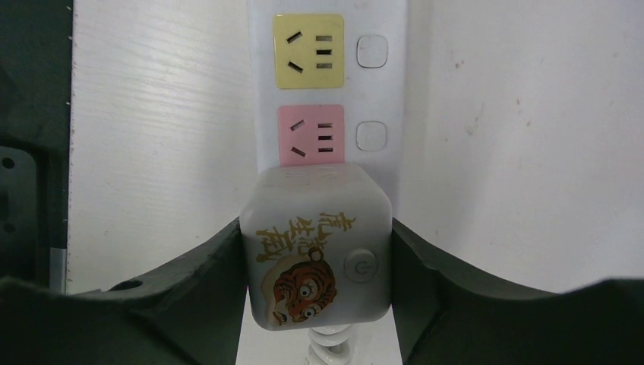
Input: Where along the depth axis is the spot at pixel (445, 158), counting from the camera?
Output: 0.209 m, roughly.
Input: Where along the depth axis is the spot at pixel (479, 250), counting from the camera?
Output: 0.230 m, roughly.
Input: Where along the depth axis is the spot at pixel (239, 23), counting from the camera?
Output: 0.179 m, roughly.
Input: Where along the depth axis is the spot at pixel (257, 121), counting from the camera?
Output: 0.166 m, roughly.
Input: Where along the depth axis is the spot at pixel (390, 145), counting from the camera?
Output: 0.174 m, roughly.
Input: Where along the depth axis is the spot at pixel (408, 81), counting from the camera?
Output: 0.195 m, roughly.
